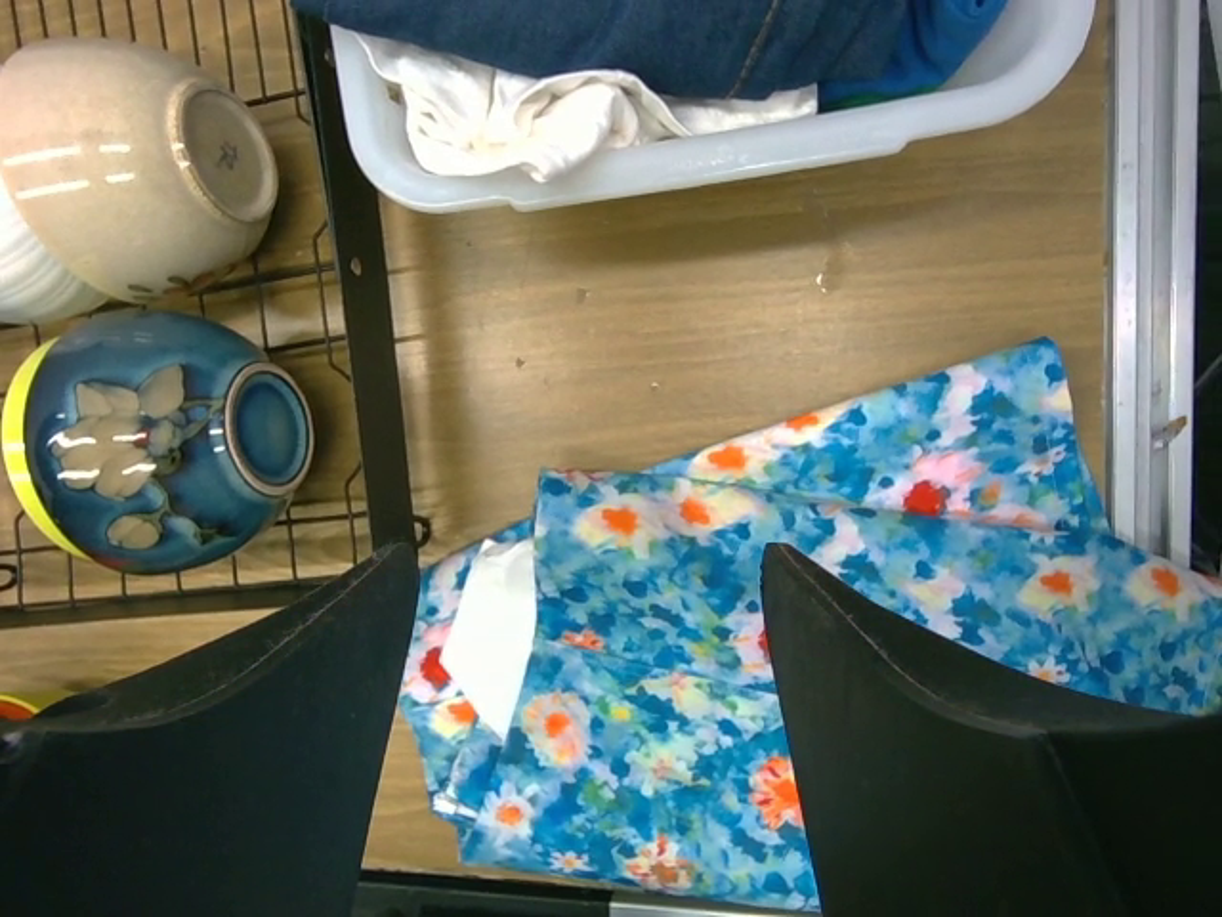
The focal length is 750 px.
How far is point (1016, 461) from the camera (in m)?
0.342
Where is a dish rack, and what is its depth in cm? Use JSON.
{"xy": [62, 591], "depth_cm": 43.8}
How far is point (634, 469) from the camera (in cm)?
38.4
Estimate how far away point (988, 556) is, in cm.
33.9
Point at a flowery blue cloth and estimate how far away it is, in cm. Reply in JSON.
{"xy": [940, 491], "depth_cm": 35.4}
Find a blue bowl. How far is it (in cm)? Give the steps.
Location: (159, 444)
Endpoints: (95, 317), (216, 558)
Span in the image = sqrt((216 - 95)^2 + (558 - 317)^2) = 270 px
True span: about 11.4 cm
Distance from the camera = focal length * true span / span in the image = 750 * 11.4 / 270 = 31.7 cm
